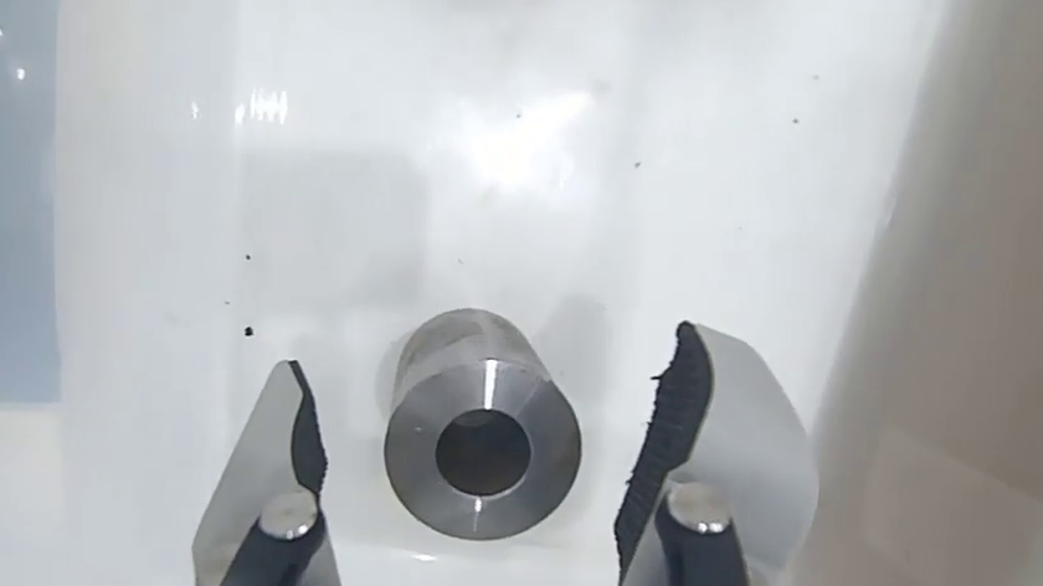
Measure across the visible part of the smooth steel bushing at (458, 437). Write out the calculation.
Physical size ≈ 3.7 cm
Edge pixels: (390, 482), (549, 378)
Apparent size = √((549 - 390)² + (482 - 378)²) = 190 px
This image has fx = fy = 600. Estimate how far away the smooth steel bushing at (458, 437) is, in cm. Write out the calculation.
Depth = focal length · physical size / apparent size = 600 · 3.7 / 190 = 11.7 cm
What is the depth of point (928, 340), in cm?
14.0
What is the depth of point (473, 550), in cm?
17.6
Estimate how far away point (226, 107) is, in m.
0.14
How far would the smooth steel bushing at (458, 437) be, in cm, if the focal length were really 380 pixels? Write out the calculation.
Depth = focal length · physical size / apparent size = 380 · 3.7 / 190 = 7.4 cm
